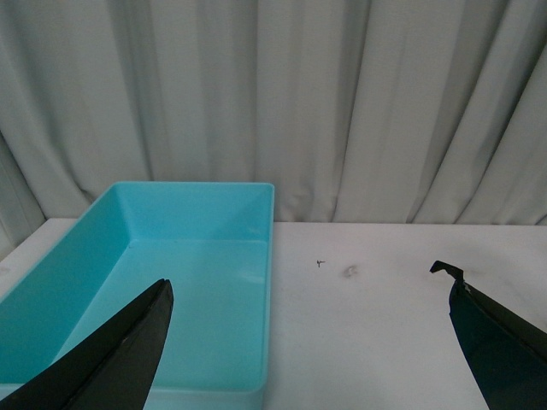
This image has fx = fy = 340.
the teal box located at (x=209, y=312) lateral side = Left.
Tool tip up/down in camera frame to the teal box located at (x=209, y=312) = Down.
